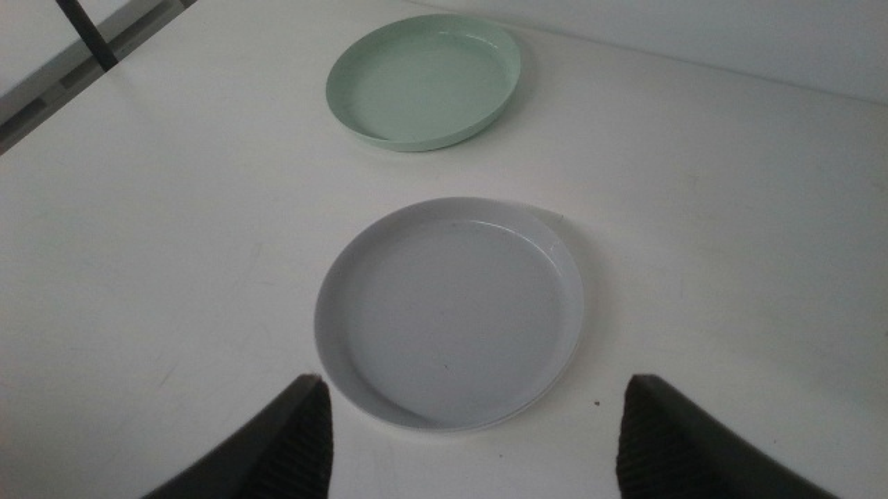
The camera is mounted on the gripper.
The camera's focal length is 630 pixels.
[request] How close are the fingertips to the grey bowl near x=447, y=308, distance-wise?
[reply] 33.7 centimetres, roughly.
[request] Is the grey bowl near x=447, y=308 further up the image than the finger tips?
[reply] Yes.
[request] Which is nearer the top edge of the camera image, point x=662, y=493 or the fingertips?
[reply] The fingertips are closer to the top edge than point x=662, y=493.
